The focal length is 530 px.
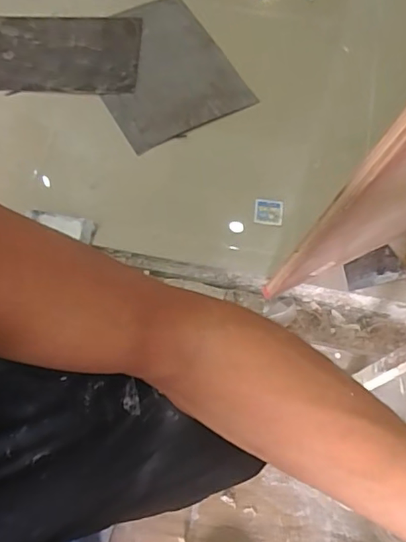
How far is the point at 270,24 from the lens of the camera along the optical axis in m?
1.173

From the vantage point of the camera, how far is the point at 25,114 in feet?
3.375

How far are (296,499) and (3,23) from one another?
105.6cm

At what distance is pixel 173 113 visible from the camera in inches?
40.53

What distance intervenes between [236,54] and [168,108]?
25.8 cm

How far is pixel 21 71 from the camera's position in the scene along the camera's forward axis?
1040mm

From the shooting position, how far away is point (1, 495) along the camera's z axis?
386 mm

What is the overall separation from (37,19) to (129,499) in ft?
3.442

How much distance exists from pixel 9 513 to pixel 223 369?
194 millimetres

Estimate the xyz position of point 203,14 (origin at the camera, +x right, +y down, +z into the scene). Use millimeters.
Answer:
(-1, -541, 1147)

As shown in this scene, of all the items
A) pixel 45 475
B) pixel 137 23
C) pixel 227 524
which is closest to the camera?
pixel 45 475

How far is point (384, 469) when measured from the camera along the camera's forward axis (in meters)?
0.318

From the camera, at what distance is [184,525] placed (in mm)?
713

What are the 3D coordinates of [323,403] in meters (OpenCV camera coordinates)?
(0.075, 0.083, 0.328)

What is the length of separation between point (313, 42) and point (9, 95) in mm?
647

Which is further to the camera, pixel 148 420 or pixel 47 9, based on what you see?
pixel 47 9

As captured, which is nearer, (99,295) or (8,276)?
(8,276)

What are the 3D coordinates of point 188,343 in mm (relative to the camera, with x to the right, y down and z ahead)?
(-9, 46, 331)

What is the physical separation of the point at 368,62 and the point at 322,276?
1.825ft

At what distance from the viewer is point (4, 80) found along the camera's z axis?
104.6 cm

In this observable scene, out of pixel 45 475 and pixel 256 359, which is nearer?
pixel 256 359

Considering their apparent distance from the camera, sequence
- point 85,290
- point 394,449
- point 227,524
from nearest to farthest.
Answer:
point 85,290 → point 394,449 → point 227,524

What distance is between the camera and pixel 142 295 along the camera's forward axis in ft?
1.038
